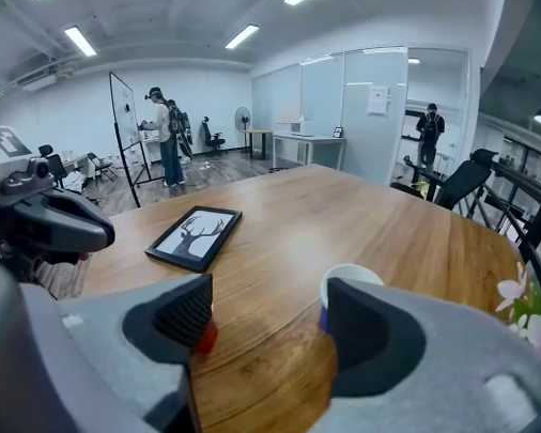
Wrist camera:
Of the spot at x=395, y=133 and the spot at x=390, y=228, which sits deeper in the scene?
Looks like the spot at x=395, y=133.
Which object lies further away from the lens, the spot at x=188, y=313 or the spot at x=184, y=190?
the spot at x=184, y=190
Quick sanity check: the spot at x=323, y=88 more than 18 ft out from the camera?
no
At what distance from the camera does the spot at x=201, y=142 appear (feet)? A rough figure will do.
The camera is 14 ft from the spot at x=201, y=142.
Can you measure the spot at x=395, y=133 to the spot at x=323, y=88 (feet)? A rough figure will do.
It's about 5 ft.
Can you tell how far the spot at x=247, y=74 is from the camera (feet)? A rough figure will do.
Around 13 ft.
